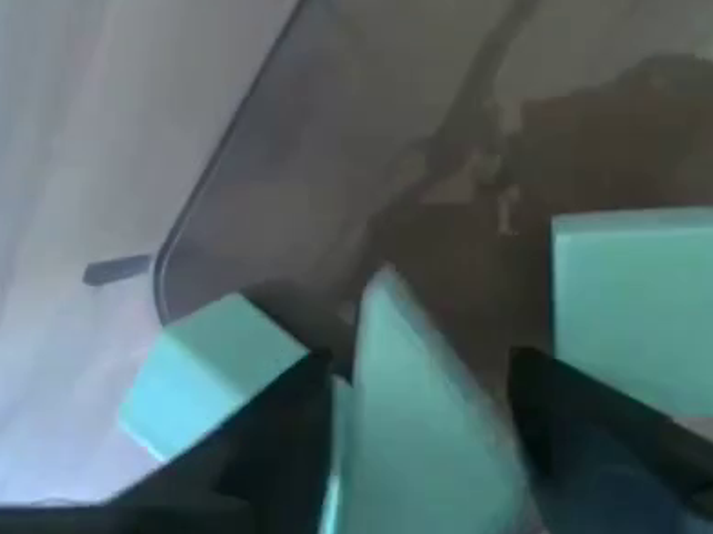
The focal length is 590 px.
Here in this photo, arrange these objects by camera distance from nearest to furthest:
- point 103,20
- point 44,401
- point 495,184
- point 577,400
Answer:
point 577,400
point 495,184
point 103,20
point 44,401

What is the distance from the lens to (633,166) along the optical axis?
0.120 meters

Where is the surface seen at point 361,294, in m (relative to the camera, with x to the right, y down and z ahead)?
(0.001, 0.007, 0.146)

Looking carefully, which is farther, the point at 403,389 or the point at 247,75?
the point at 247,75

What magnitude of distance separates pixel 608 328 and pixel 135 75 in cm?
13.3

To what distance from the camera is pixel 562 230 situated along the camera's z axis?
9.5cm

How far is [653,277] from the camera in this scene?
0.089m

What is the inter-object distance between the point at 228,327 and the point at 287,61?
0.065 metres

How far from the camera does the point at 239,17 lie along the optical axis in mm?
145

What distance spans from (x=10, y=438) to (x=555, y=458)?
18.9 cm

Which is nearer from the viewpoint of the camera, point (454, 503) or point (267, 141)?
point (454, 503)

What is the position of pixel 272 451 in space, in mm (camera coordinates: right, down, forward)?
(-10, 21, 67)

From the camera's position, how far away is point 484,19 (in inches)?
4.95

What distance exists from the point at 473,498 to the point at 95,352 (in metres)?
0.128

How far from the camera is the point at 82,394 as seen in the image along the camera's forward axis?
0.603ft

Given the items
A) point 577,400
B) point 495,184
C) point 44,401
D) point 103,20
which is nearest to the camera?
point 577,400

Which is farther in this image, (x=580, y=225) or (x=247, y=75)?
(x=247, y=75)

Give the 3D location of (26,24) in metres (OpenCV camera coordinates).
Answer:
(-0.093, -0.068, 0.167)

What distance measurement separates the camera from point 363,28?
5.30 inches

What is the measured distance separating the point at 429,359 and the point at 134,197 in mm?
105

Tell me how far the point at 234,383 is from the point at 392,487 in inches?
1.66

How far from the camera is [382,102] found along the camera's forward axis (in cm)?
13.6

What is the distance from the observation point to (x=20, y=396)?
19.4cm
